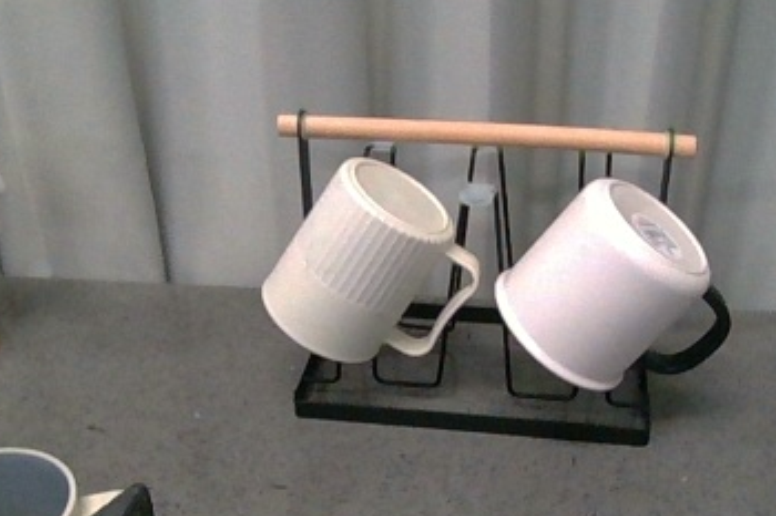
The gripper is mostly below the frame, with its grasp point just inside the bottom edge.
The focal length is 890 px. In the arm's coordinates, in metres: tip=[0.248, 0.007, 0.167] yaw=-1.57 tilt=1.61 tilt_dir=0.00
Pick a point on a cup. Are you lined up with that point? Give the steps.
Cup: at (375, 233)
Where the gripper would land if it went straight down: below the image
Error right in the image ≈ -0.041 m
Error up in the image ≈ 0.365 m
Image right, in the arm's axes = (cos(yaw), sin(yaw)) = (cos(-1.57), sin(-1.57)) = (0.001, -1.000)
Image up, in the arm's axes = (-sin(yaw), cos(yaw)) = (1.000, 0.001)
Move = error right * image right + error up * image up = -0.041 * (0.001, -1.000) + 0.365 * (1.000, 0.001) = (0.365, 0.041) m
Goal = tip + move = (0.248, 0.007) + (0.365, 0.041) = (0.613, 0.048) m
Length of the move = sqrt(0.365^2 + 0.041^2) = 0.367 m
Lined up (within 0.02 m)? 0.367 >= 0.02, so no
